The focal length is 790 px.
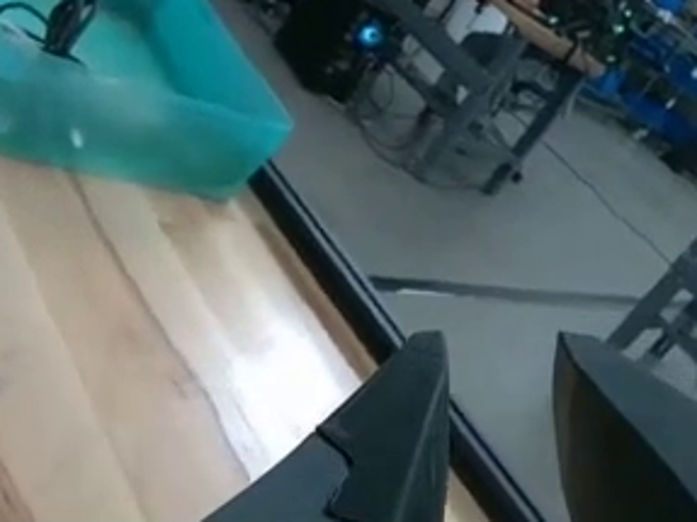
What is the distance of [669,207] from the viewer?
466.2cm

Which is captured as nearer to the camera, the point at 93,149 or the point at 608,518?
the point at 608,518

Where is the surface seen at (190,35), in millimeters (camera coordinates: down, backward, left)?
(-173, -618, 118)

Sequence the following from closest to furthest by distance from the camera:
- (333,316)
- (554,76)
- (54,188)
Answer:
(54,188) → (333,316) → (554,76)

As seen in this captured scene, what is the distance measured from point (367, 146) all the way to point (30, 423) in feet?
10.075

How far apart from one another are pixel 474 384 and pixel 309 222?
6.000 ft

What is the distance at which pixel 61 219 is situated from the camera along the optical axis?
0.422 metres

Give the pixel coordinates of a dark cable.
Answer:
(54,27)

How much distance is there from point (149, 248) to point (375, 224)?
7.654ft

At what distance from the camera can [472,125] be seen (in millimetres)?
3388

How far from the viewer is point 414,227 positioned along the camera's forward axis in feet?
9.685

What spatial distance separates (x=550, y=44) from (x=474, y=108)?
406mm

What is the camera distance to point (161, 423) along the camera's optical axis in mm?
350

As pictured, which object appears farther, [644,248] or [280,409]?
[644,248]

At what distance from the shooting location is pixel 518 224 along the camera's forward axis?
360.6 centimetres

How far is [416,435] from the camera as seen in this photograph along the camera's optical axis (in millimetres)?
75

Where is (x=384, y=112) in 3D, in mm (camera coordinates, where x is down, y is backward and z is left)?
(-690, -3670, -180)

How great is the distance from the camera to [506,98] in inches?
139.99
